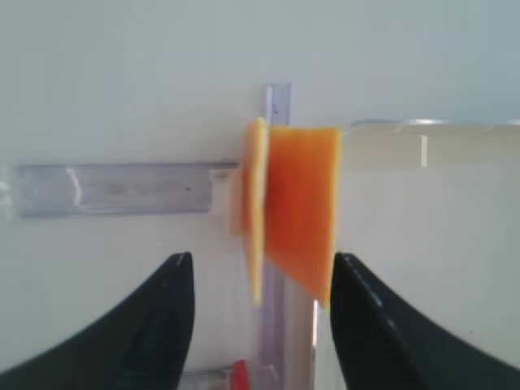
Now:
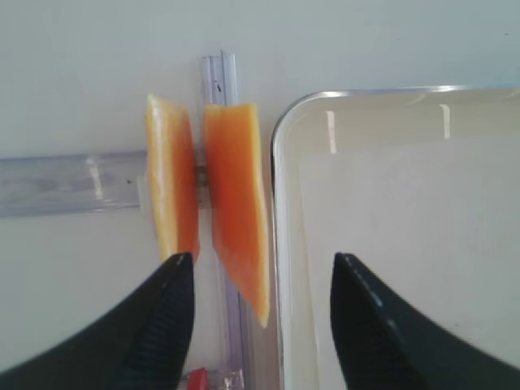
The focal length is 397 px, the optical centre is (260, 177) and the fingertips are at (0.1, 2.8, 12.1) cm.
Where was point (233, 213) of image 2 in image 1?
[301, 215]
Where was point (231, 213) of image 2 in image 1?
[297, 216]
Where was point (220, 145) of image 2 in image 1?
[289, 160]
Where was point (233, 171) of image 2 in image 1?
[307, 180]
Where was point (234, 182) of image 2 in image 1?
[307, 189]
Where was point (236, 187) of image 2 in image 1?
[308, 193]
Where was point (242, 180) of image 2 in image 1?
[317, 188]
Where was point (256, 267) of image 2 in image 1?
[323, 263]
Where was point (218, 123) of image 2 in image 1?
[288, 141]
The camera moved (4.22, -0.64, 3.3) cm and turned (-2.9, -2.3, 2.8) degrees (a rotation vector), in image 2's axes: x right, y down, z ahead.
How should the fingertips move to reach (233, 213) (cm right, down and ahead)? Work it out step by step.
In image 1: (301, 215)
Lens distortion: small
Corrected for the turn = (301, 215) rotated by (2.9, 2.3, -2.8) degrees = (318, 193)
Parallax in x = 318 - 233 = 85 px
Pixels from centre = 318 - 260 = 58 px
Depth = (focal length · move right - pixels from centre · move ahead) / parallax = (397 · 4.22 - 58 · 3.3) / 85 = (1675.34 - 191.4) / 85 = 1483.94 / 85 = 17.5 cm
Right of the camera = (x - centre x) · depth / focal length = (233 - 260) · 17.5 / 397 = -1.2 cm
Down from the camera = (y - centre y) · depth / focal length = (213 - 177) · 17.5 / 397 = 1.6 cm
Offset = (right, down, depth) - fingertips = (-1.2, 1.6, 17.5) - (0.1, 2.8, 12.1) = (-1.3, -1.2, 5.4) cm
Between the fingers? no
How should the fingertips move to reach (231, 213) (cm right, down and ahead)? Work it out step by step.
In image 1: (297, 216)
Lens distortion: small
Corrected for the turn = (297, 216) rotated by (2.9, 2.3, -2.8) degrees = (314, 194)
Parallax in x = 314 - 231 = 83 px
Pixels from centre = 314 - 260 = 54 px
Depth = (focal length · move right - pixels from centre · move ahead) / parallax = (397 · 4.22 - 54 · 3.3) / 83 = (1675.34 - 178.2) / 83 = 1497.14 / 83 = 18.0 cm
Right of the camera = (x - centre x) · depth / focal length = (231 - 260) · 18.0 / 397 = -1.3 cm
Down from the camera = (y - centre y) · depth / focal length = (213 - 177) · 18.0 / 397 = 1.6 cm
Offset = (right, down, depth) - fingertips = (-1.3, 1.6, 18.0) - (0.1, 2.8, 12.1) = (-1.4, -1.2, 5.9) cm
Between the fingers? no
